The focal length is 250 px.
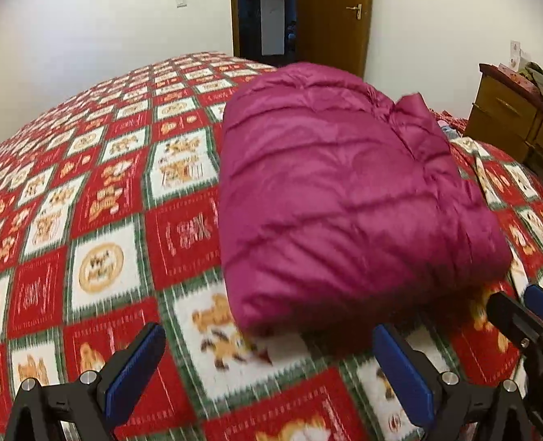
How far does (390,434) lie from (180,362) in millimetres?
148

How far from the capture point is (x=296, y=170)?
5.97 inches

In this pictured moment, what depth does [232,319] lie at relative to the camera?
0.161m

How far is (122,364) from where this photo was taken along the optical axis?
0.221 feet

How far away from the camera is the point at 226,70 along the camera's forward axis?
645 millimetres

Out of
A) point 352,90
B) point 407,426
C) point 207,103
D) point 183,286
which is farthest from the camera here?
point 207,103

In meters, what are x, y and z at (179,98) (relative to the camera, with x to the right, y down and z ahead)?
(-0.199, -0.276, 0.484)

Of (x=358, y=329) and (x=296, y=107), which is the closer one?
(x=358, y=329)

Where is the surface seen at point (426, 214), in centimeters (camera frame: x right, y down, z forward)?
(8.5, -0.6, 12.0)

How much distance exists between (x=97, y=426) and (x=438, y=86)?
7.143ft

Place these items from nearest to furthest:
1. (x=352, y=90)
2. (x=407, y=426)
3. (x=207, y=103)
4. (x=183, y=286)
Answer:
(x=407, y=426) < (x=183, y=286) < (x=352, y=90) < (x=207, y=103)

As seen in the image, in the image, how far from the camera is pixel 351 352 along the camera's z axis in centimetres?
14.5

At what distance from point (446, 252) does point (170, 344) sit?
0.183m

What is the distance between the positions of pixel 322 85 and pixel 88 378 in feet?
0.958

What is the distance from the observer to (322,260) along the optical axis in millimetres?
121

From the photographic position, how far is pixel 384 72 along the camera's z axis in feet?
6.016

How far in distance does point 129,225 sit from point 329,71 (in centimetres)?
28.2

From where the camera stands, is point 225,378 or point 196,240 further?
point 196,240

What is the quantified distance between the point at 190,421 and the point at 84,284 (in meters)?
0.152

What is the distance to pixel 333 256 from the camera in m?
0.120

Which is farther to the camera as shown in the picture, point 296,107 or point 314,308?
point 296,107

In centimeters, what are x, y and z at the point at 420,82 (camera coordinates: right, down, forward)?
(117.9, -115.1, 153.4)

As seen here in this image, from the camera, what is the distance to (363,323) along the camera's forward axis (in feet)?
0.521
